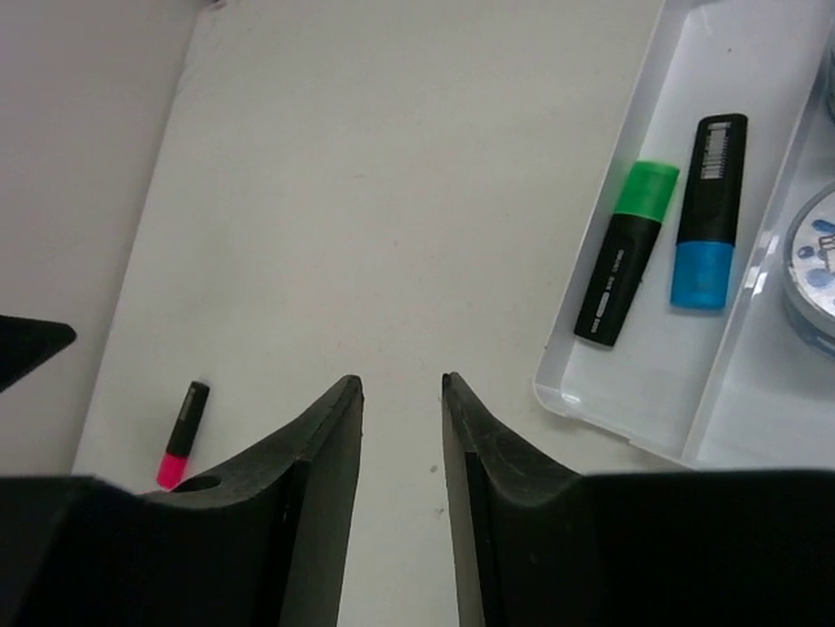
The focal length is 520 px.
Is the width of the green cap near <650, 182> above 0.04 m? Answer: No.
